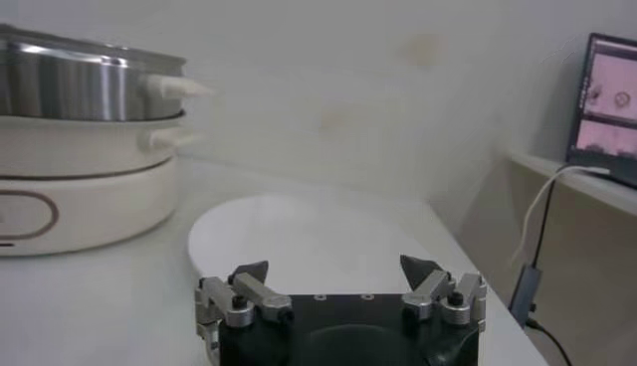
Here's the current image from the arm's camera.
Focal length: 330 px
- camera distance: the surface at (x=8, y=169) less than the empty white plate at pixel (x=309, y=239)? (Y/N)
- Y
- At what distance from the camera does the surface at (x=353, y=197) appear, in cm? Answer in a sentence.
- From the viewpoint of this photo, the surface at (x=353, y=197) is 71.6 cm away.
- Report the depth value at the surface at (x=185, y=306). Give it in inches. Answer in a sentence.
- The range from the camera to the surface at (x=185, y=306) is 12.5 in.
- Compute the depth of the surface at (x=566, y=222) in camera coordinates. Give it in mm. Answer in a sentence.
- In camera coordinates, the surface at (x=566, y=222) has a depth of 730 mm.
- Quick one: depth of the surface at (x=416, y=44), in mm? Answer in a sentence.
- The surface at (x=416, y=44) lies at roughly 673 mm from the camera.
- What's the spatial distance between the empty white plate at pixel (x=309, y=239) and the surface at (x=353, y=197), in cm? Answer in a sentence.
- The segment joining the empty white plate at pixel (x=309, y=239) and the surface at (x=353, y=197) has a length of 25.4 cm.
